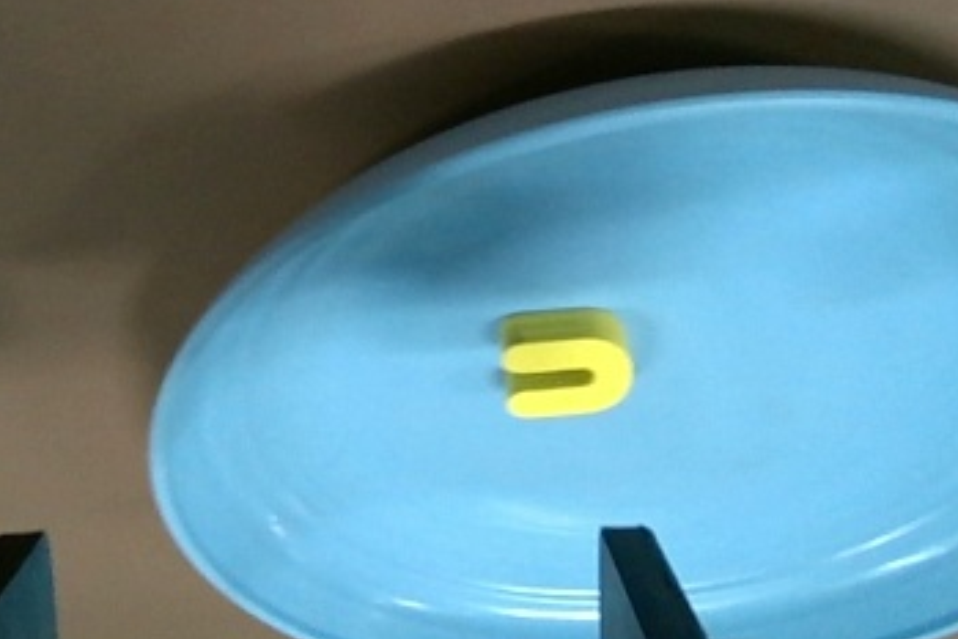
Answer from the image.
Give me the depth of the small yellow letter.
[a] 12.3 cm
[b] 7.8 cm
[c] 19.6 cm
Answer:
c
Can the hand, opened 4 cm, get around the small yellow letter?
[a] No
[b] Yes
Answer:
b
Say how far the small yellow letter near column 566, row 357 is from the blue plate near column 937, row 344.
[a] 11.7 cm
[b] 7.4 cm
[c] 18.4 cm
[d] 4.7 cm
Answer:
b
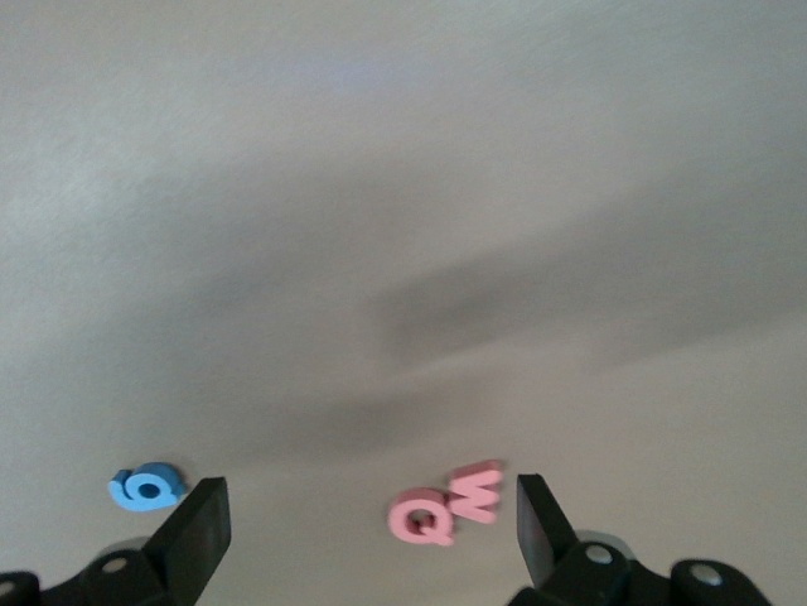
Give me the depth of the pink letter near column 435, row 527.
[a] 13.8 cm
[b] 25.5 cm
Answer:
b
Can the hand, opened 2 cm, get around the pink letter near column 435, row 527?
[a] Yes
[b] No
Answer:
b
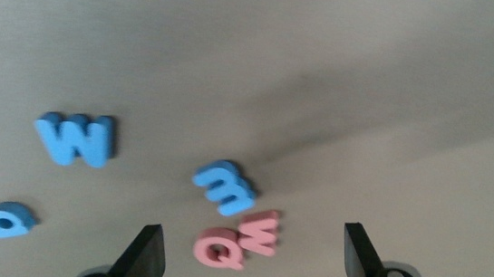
Give me the depth of the blue letter near column 71, row 138.
[a] 42.1 cm
[b] 9.1 cm
[c] 19.5 cm
Answer:
c
Can the hand, opened 2 cm, get around the blue letter near column 71, row 138?
[a] Yes
[b] No
Answer:
b
